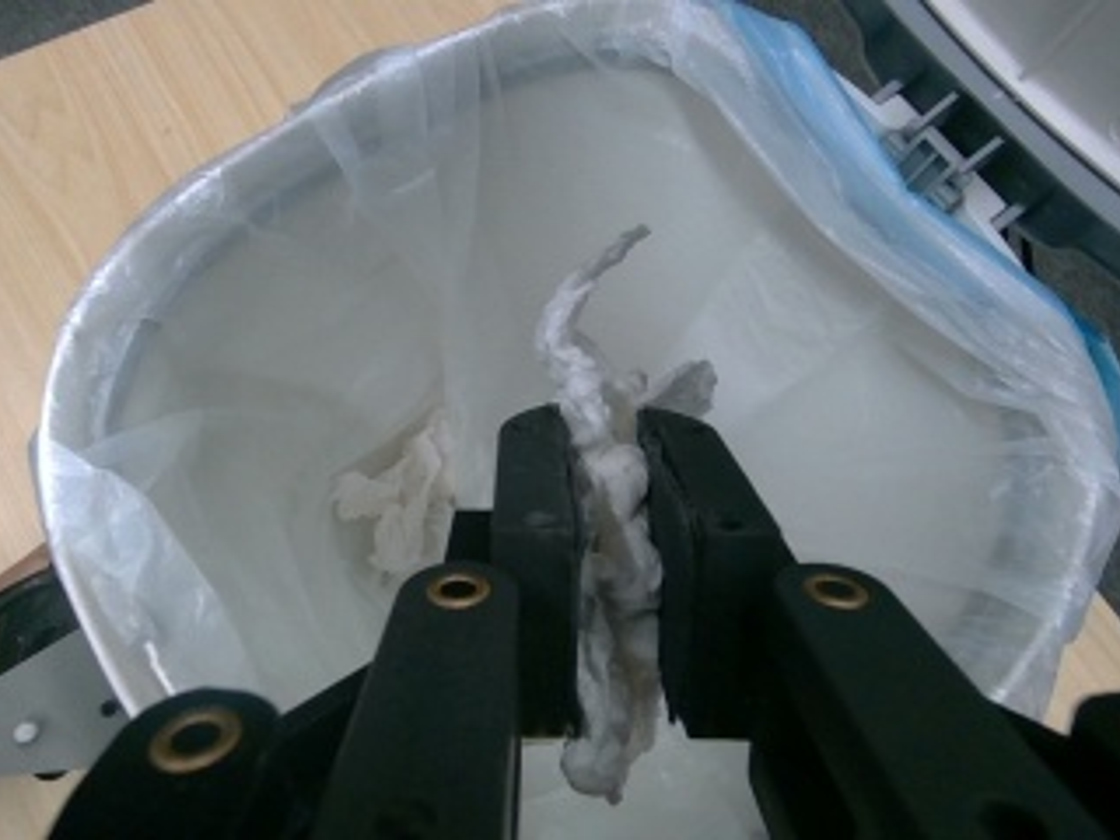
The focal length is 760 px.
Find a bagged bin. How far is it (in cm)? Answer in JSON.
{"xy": [306, 313], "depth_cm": 23.0}
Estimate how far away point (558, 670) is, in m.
0.08
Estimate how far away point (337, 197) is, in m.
0.19
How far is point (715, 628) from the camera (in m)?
0.08
